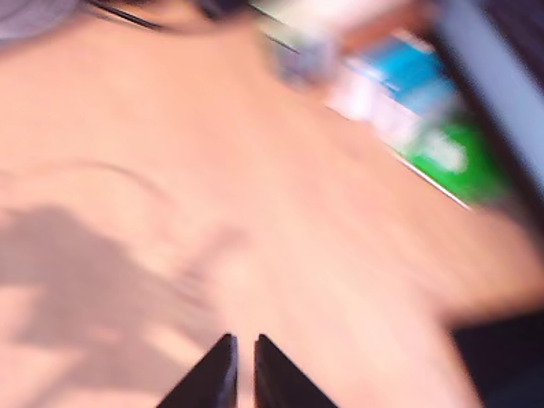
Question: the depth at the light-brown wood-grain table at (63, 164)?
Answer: Approx. 560 millimetres.

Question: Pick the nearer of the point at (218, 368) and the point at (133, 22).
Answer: The point at (218, 368).

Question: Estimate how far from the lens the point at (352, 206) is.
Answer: Approx. 517 millimetres.

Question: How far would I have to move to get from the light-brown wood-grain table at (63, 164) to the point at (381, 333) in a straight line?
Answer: Approx. 318 millimetres.

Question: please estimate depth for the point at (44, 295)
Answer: Approx. 474 millimetres.

